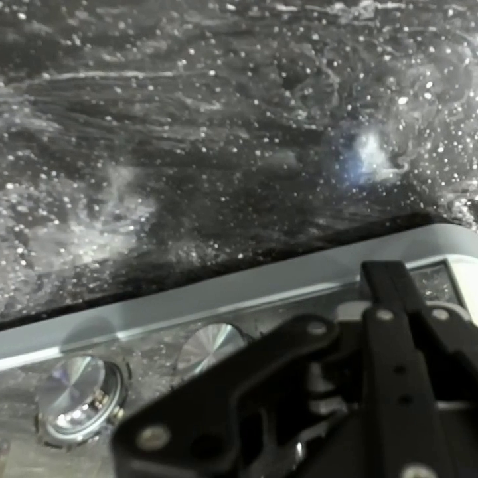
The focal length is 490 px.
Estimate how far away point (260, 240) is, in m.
0.197
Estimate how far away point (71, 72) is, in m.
0.148
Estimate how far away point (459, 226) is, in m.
0.194
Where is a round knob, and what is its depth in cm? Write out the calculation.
Position in the image: (81, 390)
Opposite edges: (37, 404), (123, 394)
Apparent span = sqrt((123 - 37)**2 + (404 - 394)**2) = 87 px
Physical span ~ 2.9 cm
Depth = focal length * physical span / apparent span = 490 * 2.9 / 87 = 16.3 cm
